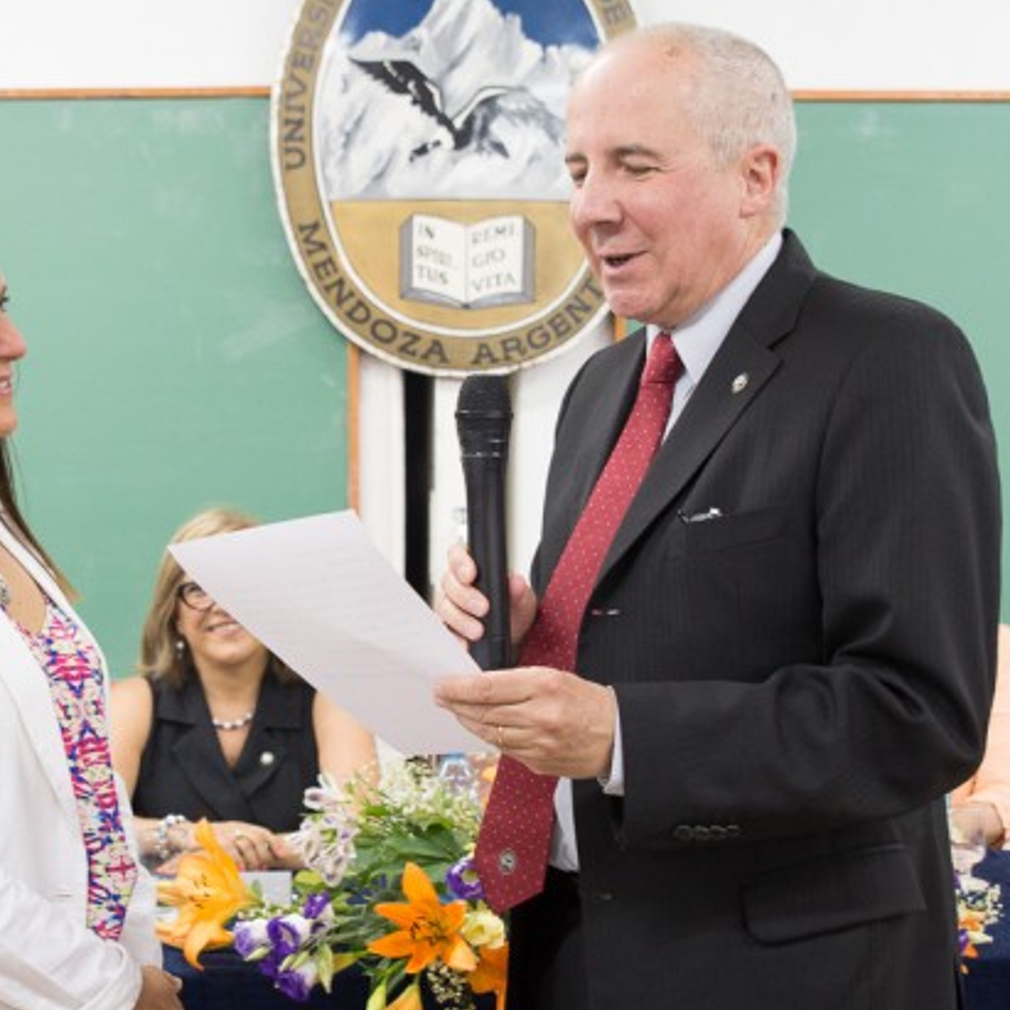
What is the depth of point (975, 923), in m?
2.152
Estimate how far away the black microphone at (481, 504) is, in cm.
141.8
